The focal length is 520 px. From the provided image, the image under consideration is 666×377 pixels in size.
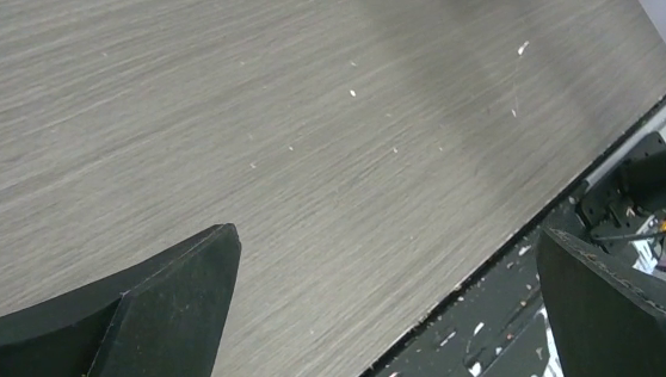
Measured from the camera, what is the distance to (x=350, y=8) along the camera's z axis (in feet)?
1.554

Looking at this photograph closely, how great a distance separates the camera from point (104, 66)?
376mm

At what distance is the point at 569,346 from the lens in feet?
0.382

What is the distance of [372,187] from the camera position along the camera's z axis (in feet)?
1.419

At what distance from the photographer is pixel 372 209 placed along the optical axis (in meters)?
0.427

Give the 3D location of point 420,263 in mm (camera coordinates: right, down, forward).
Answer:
(75, 63, 432)

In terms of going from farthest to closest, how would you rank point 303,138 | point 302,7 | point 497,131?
point 497,131 > point 302,7 > point 303,138

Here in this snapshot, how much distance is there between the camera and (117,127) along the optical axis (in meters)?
0.369

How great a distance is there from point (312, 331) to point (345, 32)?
259mm

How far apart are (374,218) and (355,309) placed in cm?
7.4

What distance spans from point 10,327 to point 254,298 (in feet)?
0.979

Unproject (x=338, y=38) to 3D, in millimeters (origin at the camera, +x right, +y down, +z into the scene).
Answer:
(6, -134, 459)

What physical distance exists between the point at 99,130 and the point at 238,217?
0.108 meters

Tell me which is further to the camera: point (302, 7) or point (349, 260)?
point (302, 7)

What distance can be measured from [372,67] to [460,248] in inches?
7.14

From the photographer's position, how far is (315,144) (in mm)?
422

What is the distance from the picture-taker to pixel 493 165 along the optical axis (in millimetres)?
491

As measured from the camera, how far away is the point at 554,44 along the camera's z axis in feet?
1.900

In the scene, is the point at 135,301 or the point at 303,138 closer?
the point at 135,301

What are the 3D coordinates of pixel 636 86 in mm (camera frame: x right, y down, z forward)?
(397, -133, 626)

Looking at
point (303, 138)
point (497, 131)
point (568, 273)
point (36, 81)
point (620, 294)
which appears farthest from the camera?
point (497, 131)

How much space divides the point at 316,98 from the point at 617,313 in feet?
1.193

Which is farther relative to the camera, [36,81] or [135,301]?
[36,81]
